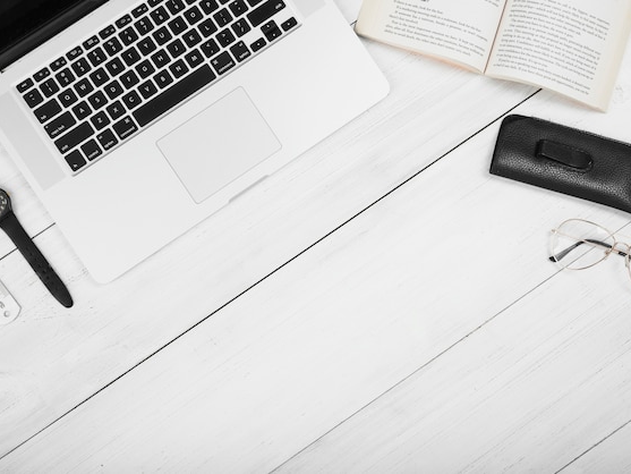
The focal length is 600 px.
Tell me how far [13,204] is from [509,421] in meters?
0.70

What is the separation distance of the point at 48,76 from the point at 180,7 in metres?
0.18

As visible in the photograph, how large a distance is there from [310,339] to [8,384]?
393mm

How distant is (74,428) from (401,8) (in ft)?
2.25

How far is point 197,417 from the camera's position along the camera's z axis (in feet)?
2.55

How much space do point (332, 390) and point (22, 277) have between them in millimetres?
426

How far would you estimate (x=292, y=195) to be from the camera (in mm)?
774

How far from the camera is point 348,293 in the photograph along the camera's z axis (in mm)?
774

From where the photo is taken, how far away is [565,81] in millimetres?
744

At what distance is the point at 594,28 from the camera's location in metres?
0.75

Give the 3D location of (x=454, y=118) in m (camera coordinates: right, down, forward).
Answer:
(0.18, -0.15, 0.77)

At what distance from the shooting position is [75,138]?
27.8 inches

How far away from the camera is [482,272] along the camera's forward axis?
2.53 feet

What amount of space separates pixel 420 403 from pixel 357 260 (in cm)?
20

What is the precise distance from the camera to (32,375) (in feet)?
2.54

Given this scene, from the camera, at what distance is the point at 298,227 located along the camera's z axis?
0.77m

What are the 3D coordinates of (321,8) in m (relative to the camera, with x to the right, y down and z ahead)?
(0.01, -0.28, 0.73)

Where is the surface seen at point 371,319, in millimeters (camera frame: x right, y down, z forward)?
(72, 107, 774)
